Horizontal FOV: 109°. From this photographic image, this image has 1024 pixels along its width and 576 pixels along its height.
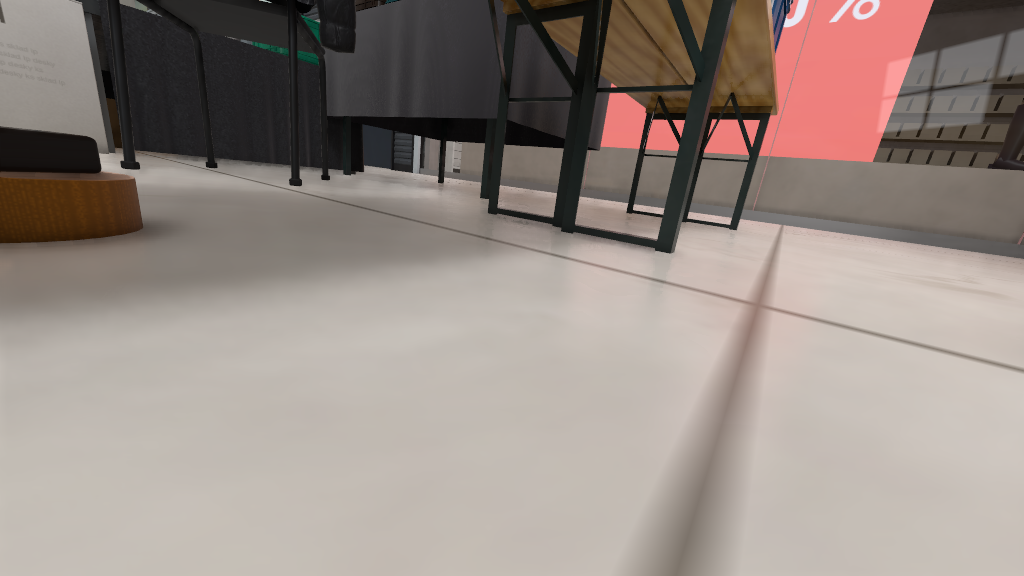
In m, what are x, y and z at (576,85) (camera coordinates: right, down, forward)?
(0.135, -0.424, 0.770)

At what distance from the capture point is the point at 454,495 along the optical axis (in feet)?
0.37

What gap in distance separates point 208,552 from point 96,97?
2067 mm

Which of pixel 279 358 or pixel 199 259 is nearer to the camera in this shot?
pixel 279 358

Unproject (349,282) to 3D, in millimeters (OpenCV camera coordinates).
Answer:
(-130, -4, 295)

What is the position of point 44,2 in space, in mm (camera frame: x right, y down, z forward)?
(-1526, -932, 1202)

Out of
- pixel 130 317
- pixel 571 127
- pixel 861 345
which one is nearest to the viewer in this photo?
pixel 130 317

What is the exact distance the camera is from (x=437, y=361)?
191 millimetres

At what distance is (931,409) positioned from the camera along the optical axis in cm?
20.5

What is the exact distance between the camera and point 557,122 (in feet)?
5.36

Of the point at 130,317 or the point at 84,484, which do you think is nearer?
the point at 84,484

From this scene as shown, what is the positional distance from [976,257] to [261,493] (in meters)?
2.82

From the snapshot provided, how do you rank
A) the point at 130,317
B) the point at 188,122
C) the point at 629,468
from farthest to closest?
1. the point at 188,122
2. the point at 130,317
3. the point at 629,468

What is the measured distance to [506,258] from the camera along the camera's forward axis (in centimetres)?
45.5

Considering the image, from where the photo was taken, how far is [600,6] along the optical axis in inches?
22.16

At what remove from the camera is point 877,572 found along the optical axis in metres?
0.10

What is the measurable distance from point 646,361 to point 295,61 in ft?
3.99

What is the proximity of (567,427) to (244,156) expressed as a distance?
89.09 inches

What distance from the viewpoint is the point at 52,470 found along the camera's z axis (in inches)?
4.13

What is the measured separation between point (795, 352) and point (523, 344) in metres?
0.20

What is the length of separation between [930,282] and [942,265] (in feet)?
2.06

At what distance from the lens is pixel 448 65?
146.3 cm
